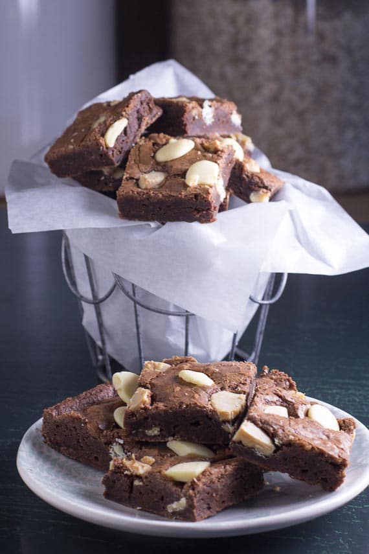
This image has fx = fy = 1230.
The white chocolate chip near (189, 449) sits 58.7 centimeters from the camera.
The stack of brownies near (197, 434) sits 59.1 centimeters from the camera.
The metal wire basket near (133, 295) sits 74.7 centimeters from the camera.
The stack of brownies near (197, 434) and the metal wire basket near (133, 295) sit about 17.3 centimeters from each other.
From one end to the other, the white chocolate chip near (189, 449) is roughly 2.3 centimeters.
